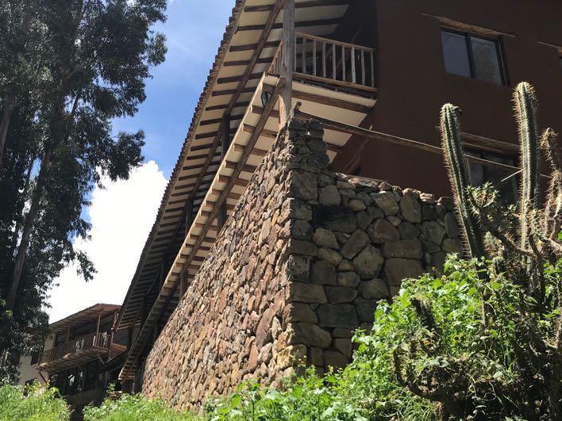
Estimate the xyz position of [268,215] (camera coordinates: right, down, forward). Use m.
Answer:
(-0.16, 0.06, 7.25)

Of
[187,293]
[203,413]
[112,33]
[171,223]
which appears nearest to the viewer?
[203,413]

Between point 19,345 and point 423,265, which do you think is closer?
point 423,265

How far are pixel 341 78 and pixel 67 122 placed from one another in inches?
646

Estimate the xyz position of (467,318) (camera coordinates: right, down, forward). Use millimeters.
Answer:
(1223, 713, 3790)

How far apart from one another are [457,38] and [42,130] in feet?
59.8

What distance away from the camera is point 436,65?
1046 cm

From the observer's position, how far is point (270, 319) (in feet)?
21.5

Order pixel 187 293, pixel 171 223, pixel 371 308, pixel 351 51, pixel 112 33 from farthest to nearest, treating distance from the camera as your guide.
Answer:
1. pixel 112 33
2. pixel 171 223
3. pixel 187 293
4. pixel 351 51
5. pixel 371 308

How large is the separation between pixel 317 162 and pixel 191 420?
377 centimetres

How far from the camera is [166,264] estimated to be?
1809 centimetres

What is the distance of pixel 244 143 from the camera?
10011 millimetres

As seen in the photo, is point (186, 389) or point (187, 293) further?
point (187, 293)

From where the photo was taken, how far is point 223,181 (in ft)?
35.3

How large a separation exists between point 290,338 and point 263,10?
643cm

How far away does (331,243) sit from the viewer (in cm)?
656

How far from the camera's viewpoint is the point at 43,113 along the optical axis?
23.8 metres

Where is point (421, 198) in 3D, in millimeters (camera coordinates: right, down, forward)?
(1801, -149, 7386)

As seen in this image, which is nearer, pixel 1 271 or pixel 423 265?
pixel 423 265

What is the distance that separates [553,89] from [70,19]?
19.4 m

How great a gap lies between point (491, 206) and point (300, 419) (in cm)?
212

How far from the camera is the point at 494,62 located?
448 inches

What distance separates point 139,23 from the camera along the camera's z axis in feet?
82.6
